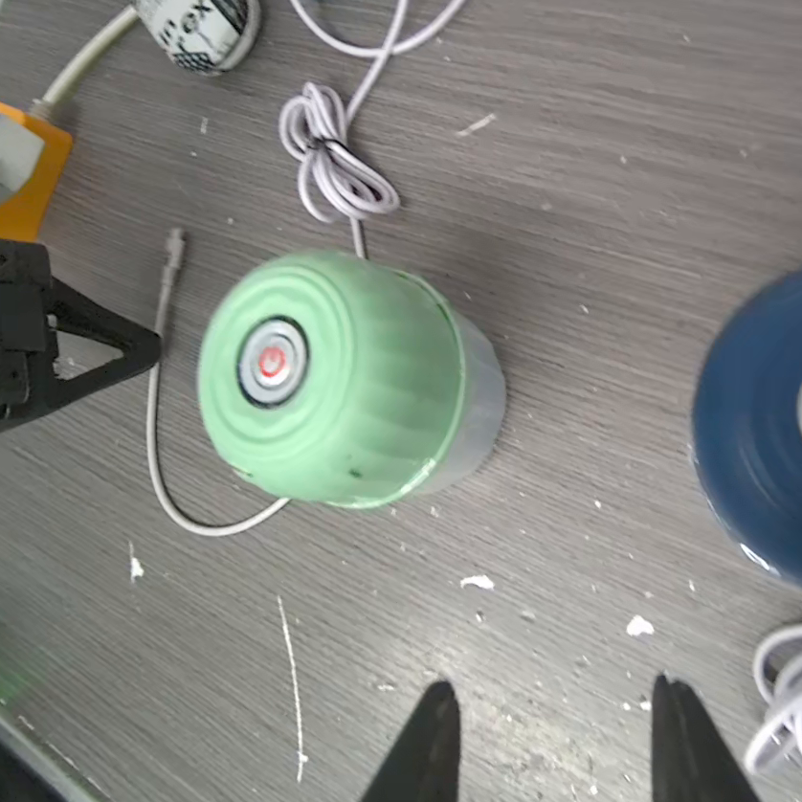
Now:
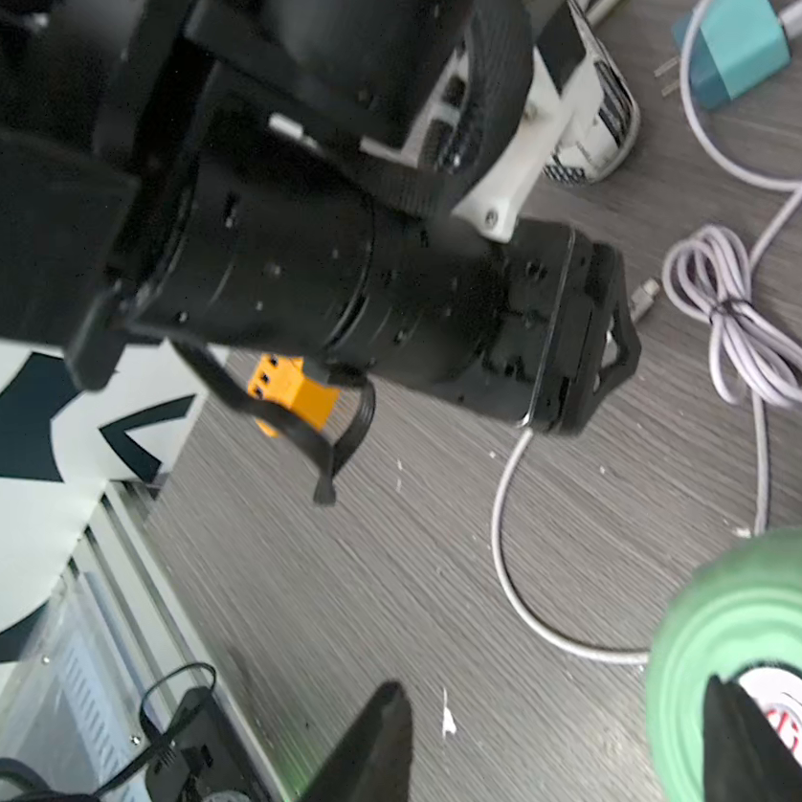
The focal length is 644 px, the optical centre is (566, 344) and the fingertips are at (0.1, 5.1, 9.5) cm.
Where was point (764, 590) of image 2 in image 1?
[271, 270]
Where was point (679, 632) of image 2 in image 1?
[215, 323]
